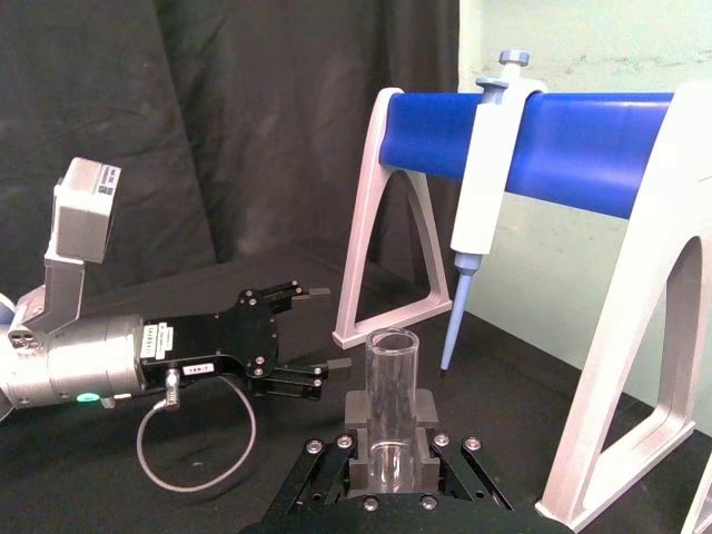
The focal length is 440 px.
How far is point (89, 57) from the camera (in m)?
0.565
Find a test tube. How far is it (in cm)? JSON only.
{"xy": [392, 414], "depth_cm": 14.3}
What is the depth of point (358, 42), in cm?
73.7
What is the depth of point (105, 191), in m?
0.222
